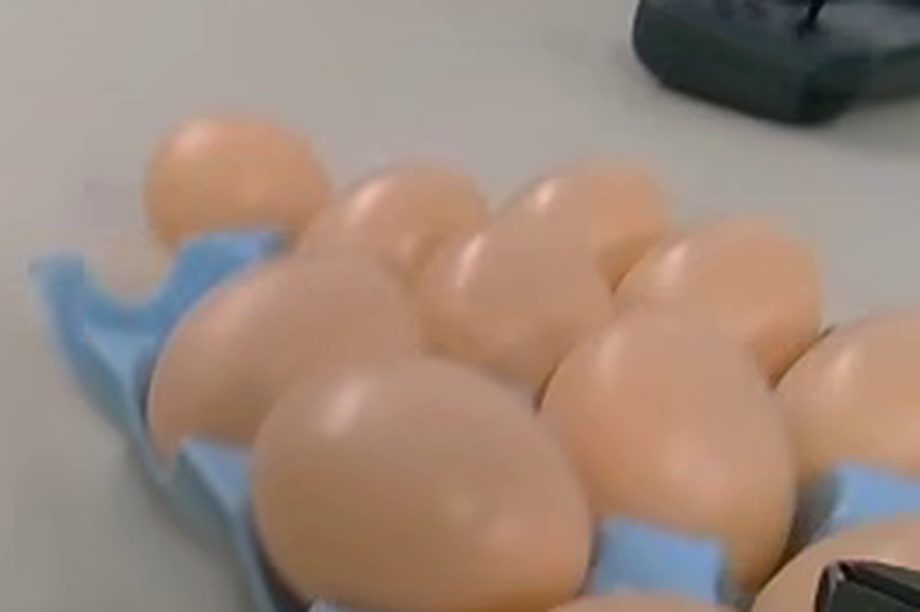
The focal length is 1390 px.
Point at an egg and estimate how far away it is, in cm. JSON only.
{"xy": [421, 494], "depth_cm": 19.2}
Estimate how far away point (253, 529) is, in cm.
21.1
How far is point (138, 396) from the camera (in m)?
0.243
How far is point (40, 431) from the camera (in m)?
0.289
